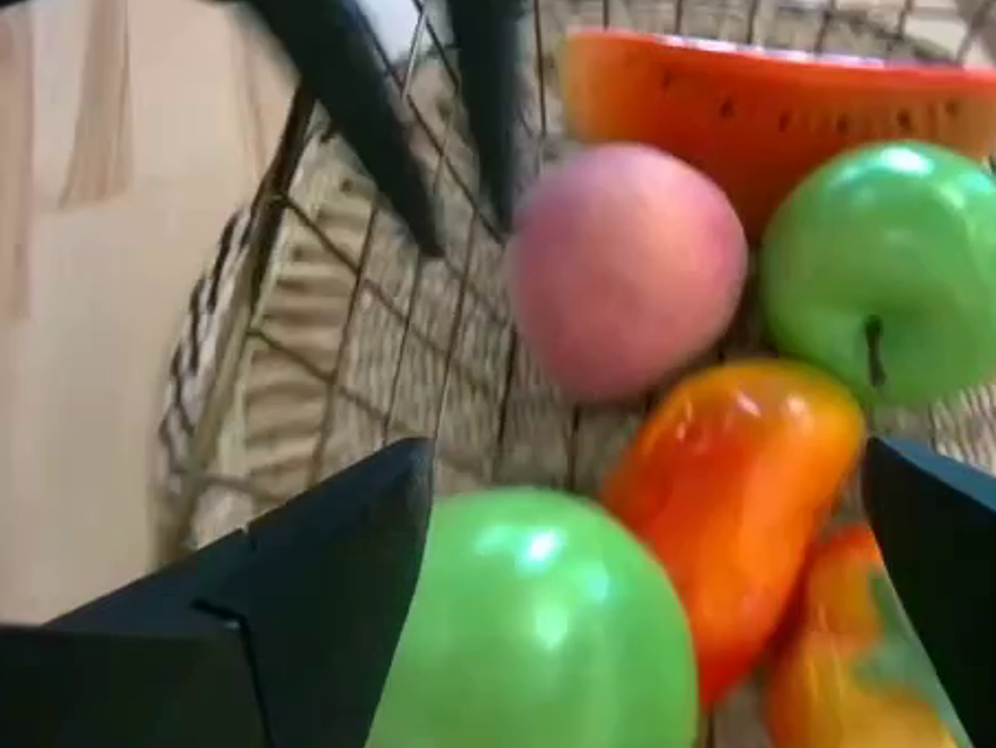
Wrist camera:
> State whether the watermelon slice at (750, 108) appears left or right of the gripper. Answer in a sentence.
In the photo, the watermelon slice at (750, 108) is found to the right of the gripper.
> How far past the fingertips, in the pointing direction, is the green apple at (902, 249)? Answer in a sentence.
The remaining forward travel before the fingers are even with the green apple at (902, 249) is 91mm.
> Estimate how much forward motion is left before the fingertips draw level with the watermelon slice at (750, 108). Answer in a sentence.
The forward distance from the fingertips along the gripper's pointing direction to the watermelon slice at (750, 108) is 126mm.
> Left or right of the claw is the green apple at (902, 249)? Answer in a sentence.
Relative to the gripper, the green apple at (902, 249) is on the right.
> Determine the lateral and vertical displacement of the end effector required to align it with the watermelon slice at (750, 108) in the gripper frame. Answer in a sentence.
The alignment correction needed for the watermelon slice at (750, 108) in gripper coordinates is 33mm to the right and 51mm up.
